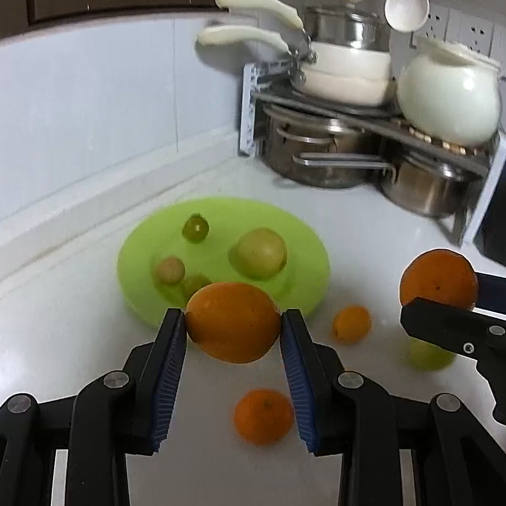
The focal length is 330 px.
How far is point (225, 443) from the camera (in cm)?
20.8
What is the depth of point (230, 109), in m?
0.54
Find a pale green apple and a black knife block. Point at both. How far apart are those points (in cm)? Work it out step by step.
Pale green apple: pixel (260, 253), depth ≈ 31.7 cm
Black knife block: pixel (505, 213), depth ≈ 34.2 cm
Gap in the image plane ≈ 35.2 cm
Depth gap = 34.2 - 31.7 = 2.5 cm
Distance = √(gap in the image plane² + depth gap²) = √(35.2² + 2.5²) = 35.3 cm
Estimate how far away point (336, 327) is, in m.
0.27
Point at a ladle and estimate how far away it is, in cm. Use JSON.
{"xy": [407, 1], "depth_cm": 35.5}
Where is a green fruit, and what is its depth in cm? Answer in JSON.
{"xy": [430, 356], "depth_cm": 23.1}
